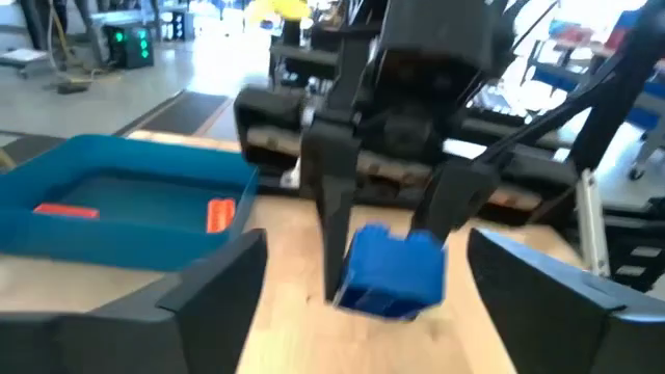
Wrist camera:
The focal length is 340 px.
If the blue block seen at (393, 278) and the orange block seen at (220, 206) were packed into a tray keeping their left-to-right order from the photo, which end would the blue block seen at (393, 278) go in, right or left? right
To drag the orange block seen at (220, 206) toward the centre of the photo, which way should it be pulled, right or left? right
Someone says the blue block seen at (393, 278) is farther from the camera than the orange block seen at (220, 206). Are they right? no
